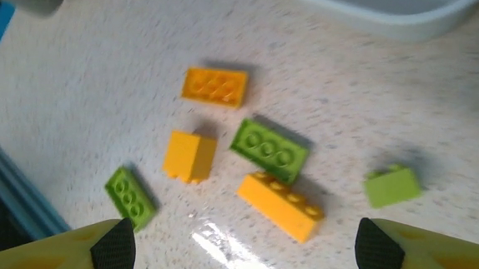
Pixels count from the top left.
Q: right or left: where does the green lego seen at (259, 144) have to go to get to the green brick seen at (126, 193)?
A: left
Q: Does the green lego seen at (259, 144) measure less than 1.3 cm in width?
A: No.
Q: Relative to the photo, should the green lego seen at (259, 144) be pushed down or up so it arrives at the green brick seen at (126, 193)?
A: down
